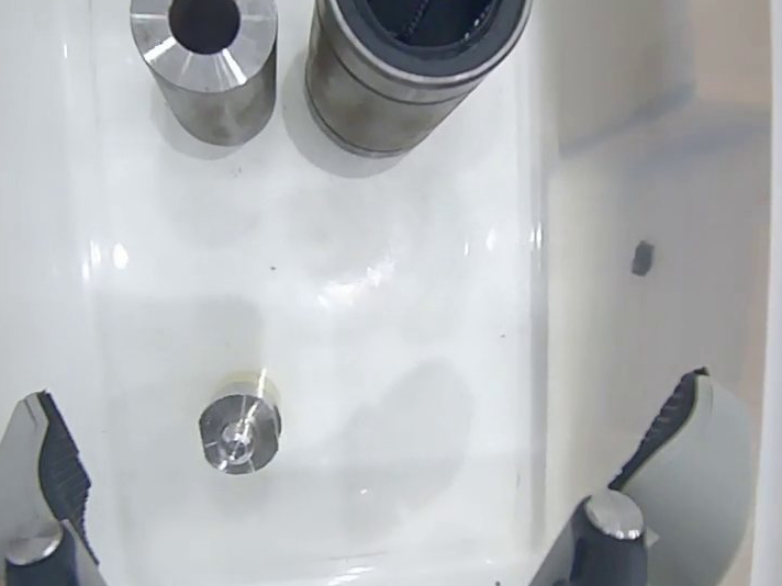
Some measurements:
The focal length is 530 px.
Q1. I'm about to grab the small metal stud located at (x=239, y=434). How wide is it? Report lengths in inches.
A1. 0.9

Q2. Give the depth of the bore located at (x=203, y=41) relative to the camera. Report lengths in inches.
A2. 5.6

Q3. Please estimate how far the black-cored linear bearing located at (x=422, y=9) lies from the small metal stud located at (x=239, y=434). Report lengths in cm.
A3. 13.6

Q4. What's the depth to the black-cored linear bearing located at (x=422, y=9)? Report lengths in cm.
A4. 15.2

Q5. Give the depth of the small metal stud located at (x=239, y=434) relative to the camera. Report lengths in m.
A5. 0.148

